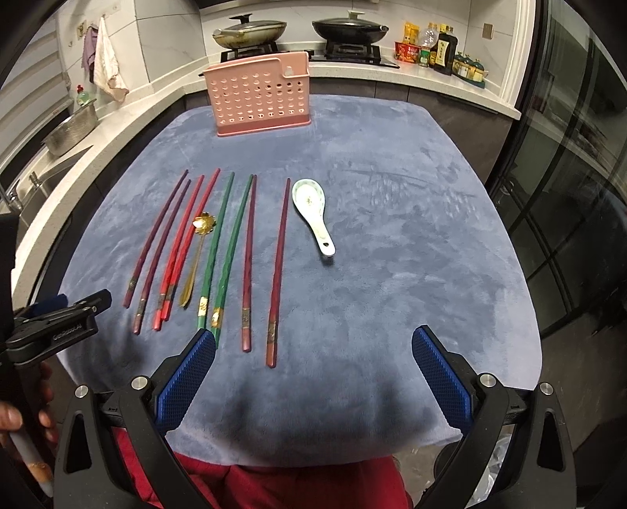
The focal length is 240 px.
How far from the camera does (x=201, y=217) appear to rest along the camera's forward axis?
0.266 m

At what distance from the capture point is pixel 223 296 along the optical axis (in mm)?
225

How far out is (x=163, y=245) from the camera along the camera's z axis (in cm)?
26.3

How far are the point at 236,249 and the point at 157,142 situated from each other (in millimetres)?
427

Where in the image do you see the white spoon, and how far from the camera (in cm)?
[313, 211], 27.4 cm

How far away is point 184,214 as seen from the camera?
288 mm

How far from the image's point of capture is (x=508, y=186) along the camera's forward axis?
847 millimetres

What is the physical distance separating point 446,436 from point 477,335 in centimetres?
10.4

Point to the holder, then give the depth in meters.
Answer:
(260, 96), 0.350 meters

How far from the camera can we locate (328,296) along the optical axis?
0.744 feet

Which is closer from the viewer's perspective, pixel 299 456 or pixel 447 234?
pixel 299 456

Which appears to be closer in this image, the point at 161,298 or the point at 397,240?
the point at 161,298

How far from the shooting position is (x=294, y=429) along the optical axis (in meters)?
0.160

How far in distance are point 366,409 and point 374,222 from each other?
199 mm

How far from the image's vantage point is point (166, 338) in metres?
0.202

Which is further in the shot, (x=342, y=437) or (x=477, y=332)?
(x=477, y=332)

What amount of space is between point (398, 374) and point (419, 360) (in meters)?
0.098

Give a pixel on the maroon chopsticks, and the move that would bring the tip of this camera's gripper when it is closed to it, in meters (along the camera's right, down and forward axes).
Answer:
[276,274], offset (-0.039, -0.026, 0.109)

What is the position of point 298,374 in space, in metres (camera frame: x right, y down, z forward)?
(-0.014, 0.092, 0.186)

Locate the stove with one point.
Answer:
(353, 55)

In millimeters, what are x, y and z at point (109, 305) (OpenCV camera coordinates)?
(-200, 41, 172)
